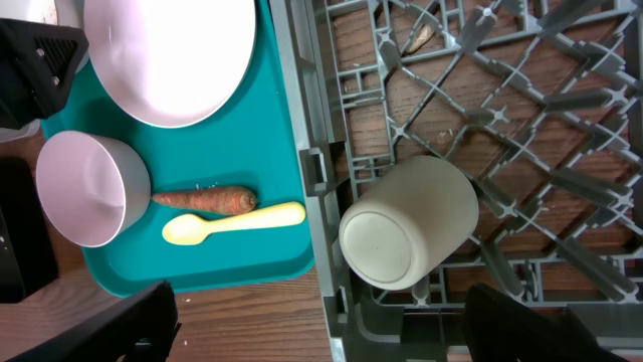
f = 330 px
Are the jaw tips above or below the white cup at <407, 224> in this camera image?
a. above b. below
b.

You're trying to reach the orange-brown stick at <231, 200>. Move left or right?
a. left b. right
a.

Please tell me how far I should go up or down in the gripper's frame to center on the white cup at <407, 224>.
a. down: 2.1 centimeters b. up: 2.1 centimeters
a.

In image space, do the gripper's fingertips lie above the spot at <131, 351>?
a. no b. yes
b.

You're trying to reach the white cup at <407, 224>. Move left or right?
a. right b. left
a.

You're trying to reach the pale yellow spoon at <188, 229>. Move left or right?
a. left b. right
a.

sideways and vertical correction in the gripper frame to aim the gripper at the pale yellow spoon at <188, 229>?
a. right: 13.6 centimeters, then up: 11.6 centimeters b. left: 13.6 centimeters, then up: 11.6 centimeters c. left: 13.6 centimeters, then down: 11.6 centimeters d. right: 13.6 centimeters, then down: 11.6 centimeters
c.

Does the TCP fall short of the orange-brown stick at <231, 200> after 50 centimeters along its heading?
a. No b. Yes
a.

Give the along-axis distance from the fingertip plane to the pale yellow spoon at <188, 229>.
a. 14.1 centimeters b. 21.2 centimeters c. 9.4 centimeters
b.

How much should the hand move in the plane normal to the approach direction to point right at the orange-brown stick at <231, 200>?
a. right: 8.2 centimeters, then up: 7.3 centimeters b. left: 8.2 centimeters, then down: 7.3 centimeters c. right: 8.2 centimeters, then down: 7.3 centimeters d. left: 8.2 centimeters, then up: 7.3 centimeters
b.

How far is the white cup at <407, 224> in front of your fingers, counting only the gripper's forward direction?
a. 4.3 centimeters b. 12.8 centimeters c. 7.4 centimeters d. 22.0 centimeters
c.

